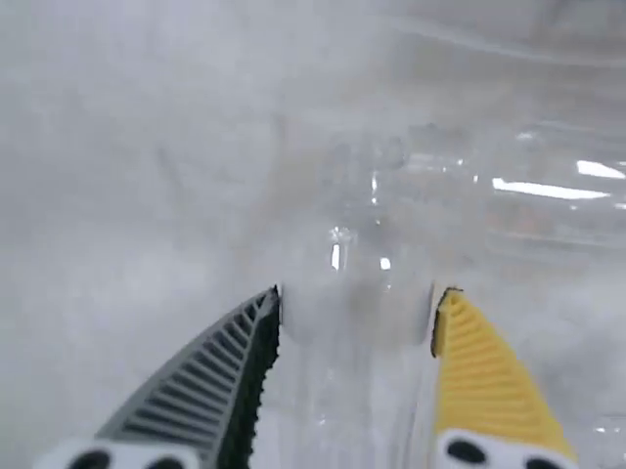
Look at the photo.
Operator: Estimate the real-world distance between the spot at (17, 403) and the spot at (78, 196).
Robot: About 8.8 cm.
Operator: depth check: the spot at (17, 403) beyond the spot at (346, 159)?
Robot: Yes.
Operator: Let me know the depth of the spot at (537, 152).
Robot: About 13.1 cm.
Operator: Pick the farther one: the spot at (572, 423) or the spot at (78, 196).
Robot: The spot at (572, 423).
Operator: So how far away from us is the spot at (148, 118) in this picture?
Robot: About 12.8 cm.
Operator: What is the direct line distance between the spot at (346, 159) and the spot at (283, 444)?
Robot: About 11.1 cm.
